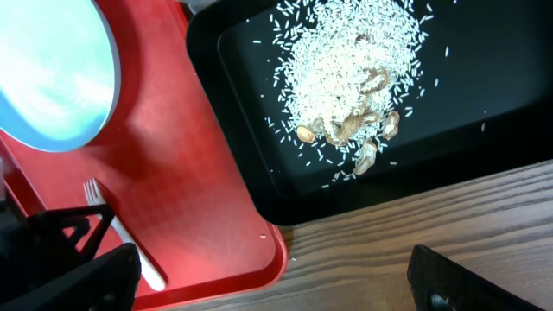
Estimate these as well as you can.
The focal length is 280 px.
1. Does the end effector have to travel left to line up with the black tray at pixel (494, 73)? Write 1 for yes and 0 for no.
0
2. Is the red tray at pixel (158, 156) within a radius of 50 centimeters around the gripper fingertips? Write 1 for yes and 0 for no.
1
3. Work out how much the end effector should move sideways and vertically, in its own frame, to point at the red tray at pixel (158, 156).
To line the gripper up with the red tray at pixel (158, 156) in its own frame, it should move 4.8 inches to the left and 2.1 inches down.
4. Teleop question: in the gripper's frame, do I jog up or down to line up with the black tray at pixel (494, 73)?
In gripper coordinates, the vertical direction toward the black tray at pixel (494, 73) is up.
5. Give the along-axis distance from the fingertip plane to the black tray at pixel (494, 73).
The black tray at pixel (494, 73) is 5.9 inches ahead.
